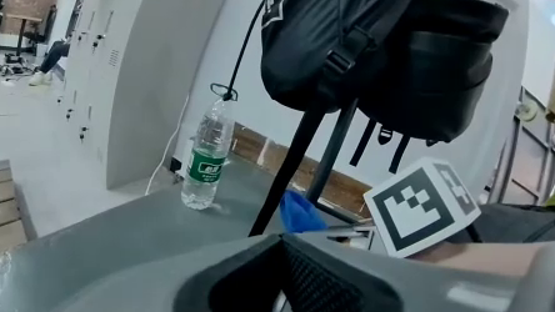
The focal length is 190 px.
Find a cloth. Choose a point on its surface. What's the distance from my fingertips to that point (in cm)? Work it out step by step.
Where the fingertips would meet: pixel (295, 233), depth: about 11.0 cm
Cloth: pixel (300, 210), depth: about 26.0 cm
Forward = object depth - fingertip depth = 26.0 - 11.0 = 15.0 cm
Right of the fingertips: about 1.7 cm
Down from the fingertips: about 3.8 cm
Straight-line distance = sqrt(forward^2 + right^2 + down^2) = sqrt(15.0^2 + 1.7^2 + 3.8^2) = 15.6 cm
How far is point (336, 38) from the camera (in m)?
0.222
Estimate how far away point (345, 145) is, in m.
0.801
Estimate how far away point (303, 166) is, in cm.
85.5
